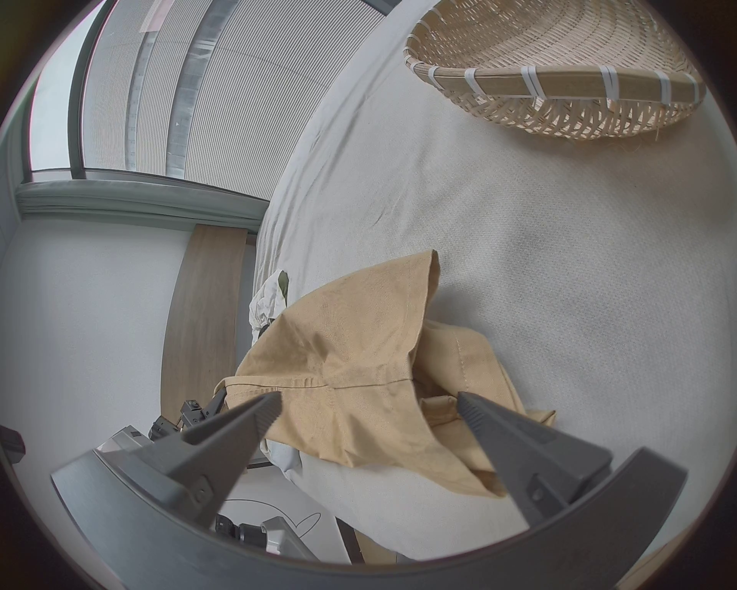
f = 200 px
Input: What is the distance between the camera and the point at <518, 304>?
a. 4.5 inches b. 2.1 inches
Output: a
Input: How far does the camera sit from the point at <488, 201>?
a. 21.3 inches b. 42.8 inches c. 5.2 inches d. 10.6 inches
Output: c
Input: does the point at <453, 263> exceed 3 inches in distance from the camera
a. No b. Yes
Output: b
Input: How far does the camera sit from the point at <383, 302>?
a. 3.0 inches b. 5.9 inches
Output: b
